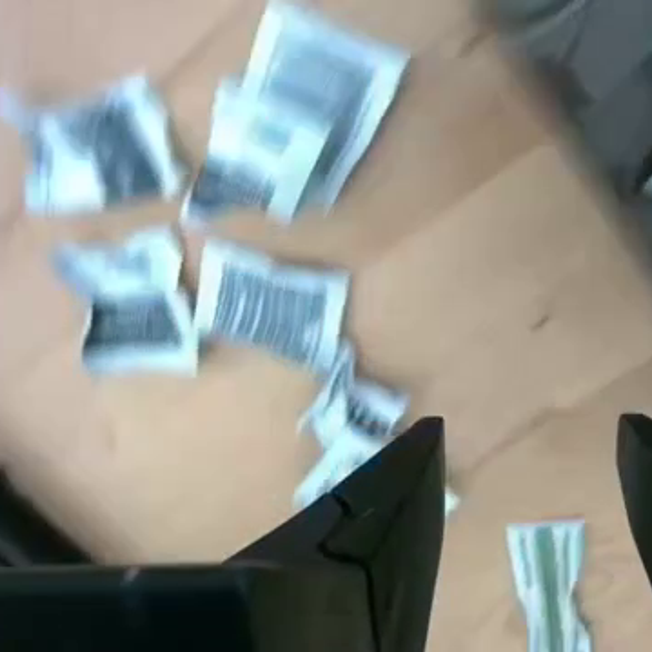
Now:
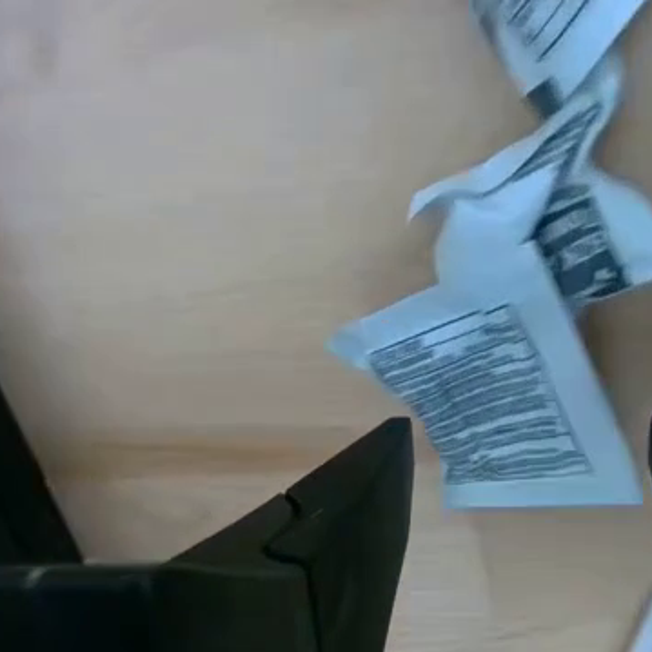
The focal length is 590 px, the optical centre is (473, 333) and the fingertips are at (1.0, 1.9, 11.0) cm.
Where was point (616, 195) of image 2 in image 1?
[368, 391]
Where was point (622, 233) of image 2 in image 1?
[377, 408]
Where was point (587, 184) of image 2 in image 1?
[357, 390]
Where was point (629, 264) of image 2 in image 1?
[385, 420]
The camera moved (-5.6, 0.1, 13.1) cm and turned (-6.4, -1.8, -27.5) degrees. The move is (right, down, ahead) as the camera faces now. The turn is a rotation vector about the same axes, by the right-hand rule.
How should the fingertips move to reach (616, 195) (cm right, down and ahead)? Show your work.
In image 1: (368, 391)
Lens distortion: small
Corrected for the turn = (368, 391) rotated by (6.4, 1.8, 27.5) degrees = (387, 277)
Shift in x = 387 - 616 = -229 px
Pixels from centre = 387 - 473 = -86 px
Depth = (focal length * move right - pixels from centre * move ahead) / shift = (590 * (-5.6) - (-86) * 13.1) / (-229) = (-3304 - (-1126.6)) / (-229) = -2177.4 / (-229) = 9.5 cm
Right of the camera = (x - centre x) * depth / focal length = (616 - 473) * 9.5 / 590 = 2.3 cm
Down from the camera = (y - centre y) * depth / focal length = (195 - 333) * 9.5 / 590 = -2.2 cm
From the fingertips = (right, down, depth) - fingertips = (2.3, -2.2, 9.5) - (1.0, 1.9, 11.0) = (1.3, -4.1, -1.5) cm
Between the fingers? no
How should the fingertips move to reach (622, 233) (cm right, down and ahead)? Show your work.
In image 1: (377, 408)
Lens distortion: small
Corrected for the turn = (377, 408) rotated by (6.4, 1.8, 27.5) degrees = (387, 296)
Shift in x = 387 - 622 = -235 px
Pixels from centre = 387 - 473 = -86 px
Depth = (focal length * move right - pixels from centre * move ahead) / shift = (590 * (-5.6) - (-86) * 13.1) / (-235) = (-3304 - (-1126.6)) / (-235) = -2177.4 / (-235) = 9.3 cm
Right of the camera = (x - centre x) * depth / focal length = (622 - 473) * 9.3 / 590 = 2.3 cm
Down from the camera = (y - centre y) * depth / focal length = (233 - 333) * 9.3 / 590 = -1.6 cm
From the fingertips = (right, down, depth) - fingertips = (2.3, -1.6, 9.3) - (1.0, 1.9, 11.0) = (1.3, -3.5, -1.7) cm
Between the fingers? no
